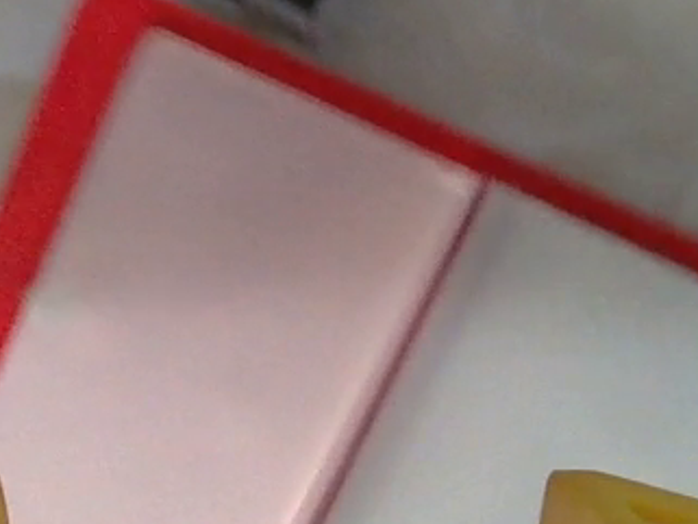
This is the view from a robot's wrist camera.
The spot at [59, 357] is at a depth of 148 millimeters.
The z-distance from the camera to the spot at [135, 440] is 154 millimeters.
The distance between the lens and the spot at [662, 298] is 153 millimeters.
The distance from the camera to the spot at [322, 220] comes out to 148 millimeters.
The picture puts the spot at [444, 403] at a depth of 154 millimeters.
